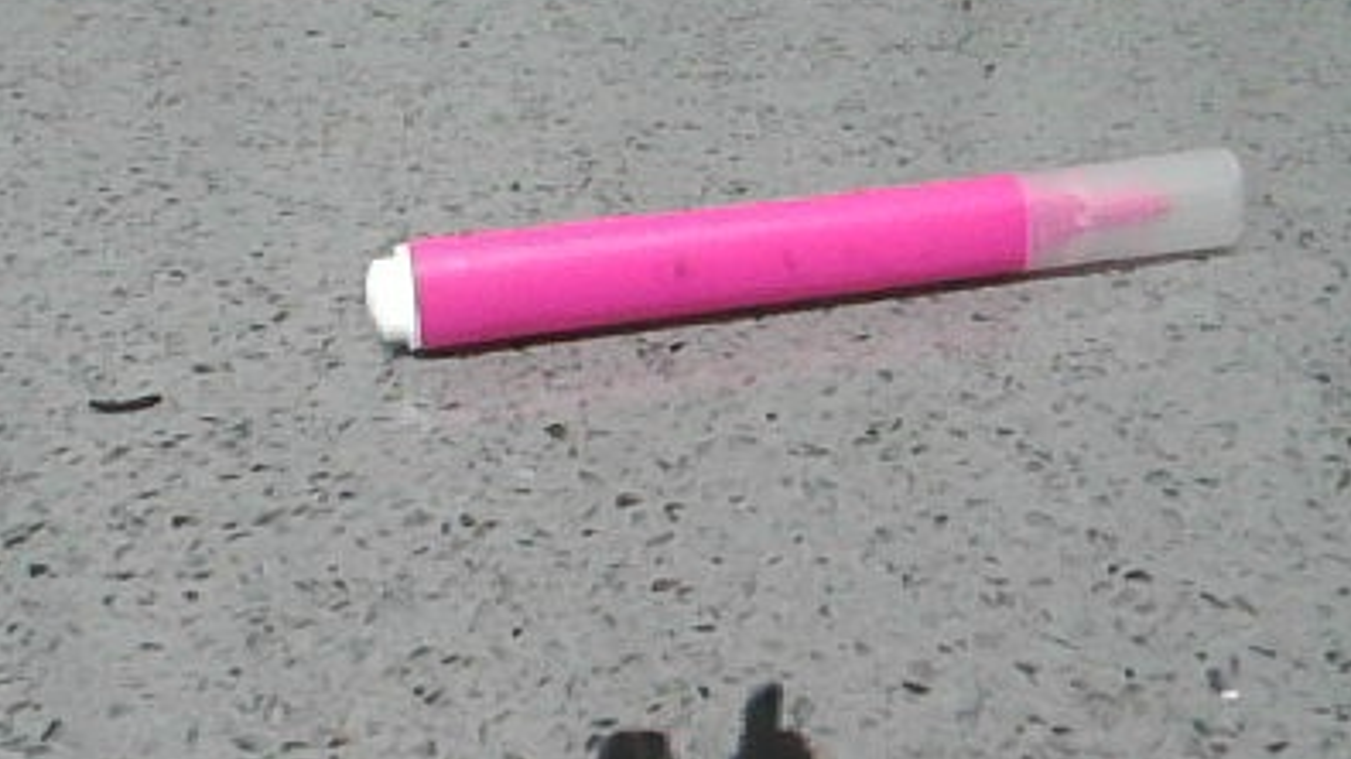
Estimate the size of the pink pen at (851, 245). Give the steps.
Actual size ≈ 13.3 cm
Edges: (371, 301), (1241, 200)
Size in pixels = √((1241 - 371)² + (301 - 200)²) = 876 px
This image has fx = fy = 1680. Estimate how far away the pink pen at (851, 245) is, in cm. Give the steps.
Depth = focal length × actual size / size in pixels = 1680 × 13.3 / 876 = 25.5 cm
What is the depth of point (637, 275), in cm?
24.0
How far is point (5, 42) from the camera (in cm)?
33.4
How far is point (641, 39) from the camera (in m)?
0.334
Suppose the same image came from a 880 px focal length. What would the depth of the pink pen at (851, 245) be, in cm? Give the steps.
Depth = focal length × actual size / size in pixels = 880 × 13.3 / 876 = 13.4 cm
